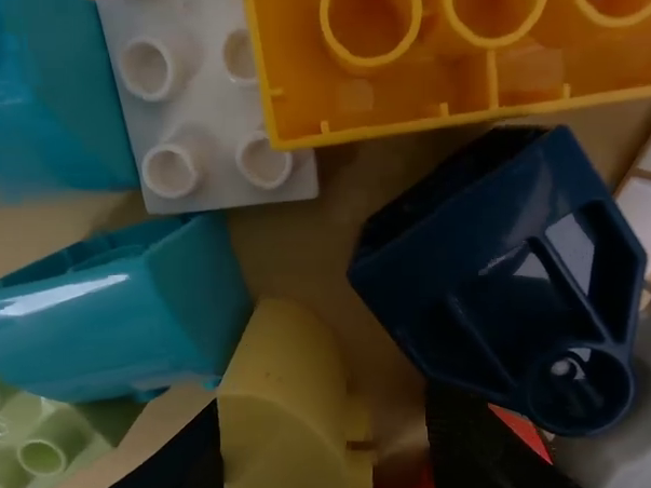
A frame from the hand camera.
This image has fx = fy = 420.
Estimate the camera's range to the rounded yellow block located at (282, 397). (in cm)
Roughly 6.1 centimetres.
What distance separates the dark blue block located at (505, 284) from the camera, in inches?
Approximately 2.1 inches.
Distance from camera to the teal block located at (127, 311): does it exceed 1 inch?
yes
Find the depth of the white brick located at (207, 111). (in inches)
That's 2.7 inches.
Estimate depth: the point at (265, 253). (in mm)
Around 89 millimetres.
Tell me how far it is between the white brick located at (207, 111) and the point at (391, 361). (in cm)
About 6.4 centimetres apart.
